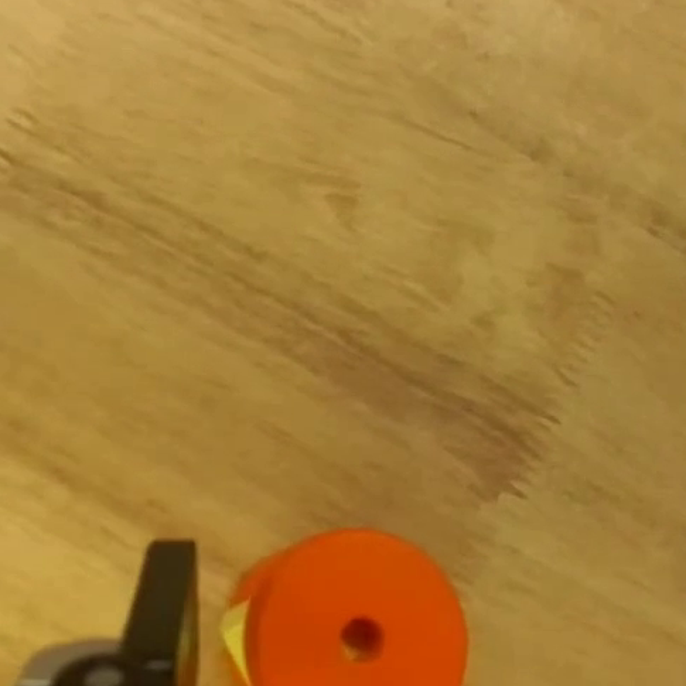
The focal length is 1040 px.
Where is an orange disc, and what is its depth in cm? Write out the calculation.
Position in the image: (354, 628)
Endpoints: (249, 670), (462, 617)
Size in the image = sqrt((462 - 249)^2 + (670 - 617)^2) = 219 px
Real size ≈ 3.6 cm
Depth = focal length * real size / size in the image = 1040 * 3.6 / 219 = 17.1 cm
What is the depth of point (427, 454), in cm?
22.5
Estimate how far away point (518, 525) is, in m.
0.23
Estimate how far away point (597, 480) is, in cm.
23.3
